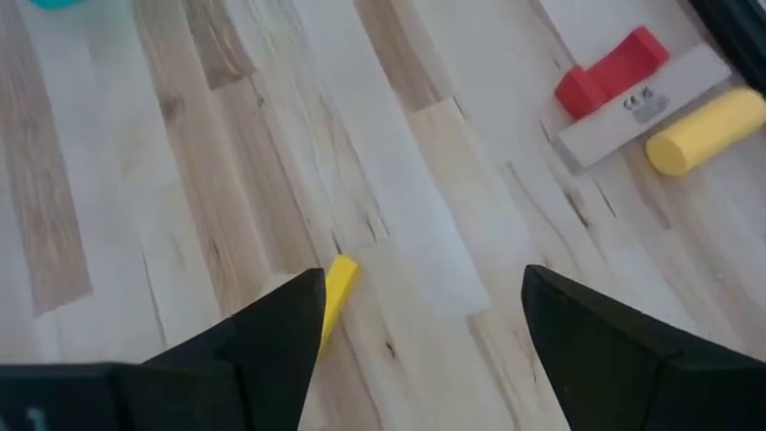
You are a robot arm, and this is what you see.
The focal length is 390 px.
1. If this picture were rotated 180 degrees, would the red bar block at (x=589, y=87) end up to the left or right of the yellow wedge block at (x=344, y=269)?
Left.
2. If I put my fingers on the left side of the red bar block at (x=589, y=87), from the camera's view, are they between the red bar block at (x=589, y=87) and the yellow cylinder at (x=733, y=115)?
No.
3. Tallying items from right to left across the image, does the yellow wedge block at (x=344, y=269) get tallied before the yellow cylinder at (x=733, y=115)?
No.
